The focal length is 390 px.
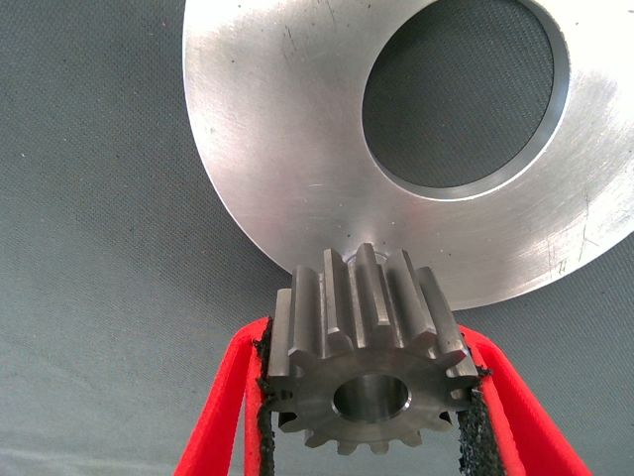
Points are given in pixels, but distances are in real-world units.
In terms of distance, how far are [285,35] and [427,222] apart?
6.2 cm

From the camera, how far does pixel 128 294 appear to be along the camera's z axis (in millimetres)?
136

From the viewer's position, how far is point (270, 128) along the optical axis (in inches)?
3.85

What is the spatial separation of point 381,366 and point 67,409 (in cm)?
17.1

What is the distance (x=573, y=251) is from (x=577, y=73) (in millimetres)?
52

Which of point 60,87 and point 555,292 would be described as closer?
point 60,87

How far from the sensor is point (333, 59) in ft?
0.29

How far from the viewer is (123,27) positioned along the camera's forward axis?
91mm

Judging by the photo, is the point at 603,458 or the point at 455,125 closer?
the point at 455,125

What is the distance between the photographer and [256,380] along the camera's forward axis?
0.246 feet

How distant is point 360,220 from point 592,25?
0.230ft

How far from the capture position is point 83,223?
0.396 ft

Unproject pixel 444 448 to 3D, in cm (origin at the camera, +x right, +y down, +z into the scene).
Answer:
(6.0, 10.3, 19.1)

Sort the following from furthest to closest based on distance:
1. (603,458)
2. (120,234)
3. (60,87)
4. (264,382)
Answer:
(603,458) > (120,234) > (60,87) > (264,382)

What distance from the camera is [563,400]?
17.0cm

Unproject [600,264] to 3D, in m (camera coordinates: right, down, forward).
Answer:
(0.094, 0.008, 0.129)

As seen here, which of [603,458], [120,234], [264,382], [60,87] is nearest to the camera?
[264,382]

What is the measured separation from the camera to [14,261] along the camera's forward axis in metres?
0.13

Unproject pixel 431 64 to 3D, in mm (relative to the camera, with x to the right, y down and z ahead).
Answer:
(27, -44, 95)

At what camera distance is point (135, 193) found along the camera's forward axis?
0.12m

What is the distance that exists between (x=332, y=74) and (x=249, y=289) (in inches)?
3.01

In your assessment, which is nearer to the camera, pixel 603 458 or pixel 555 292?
pixel 555 292
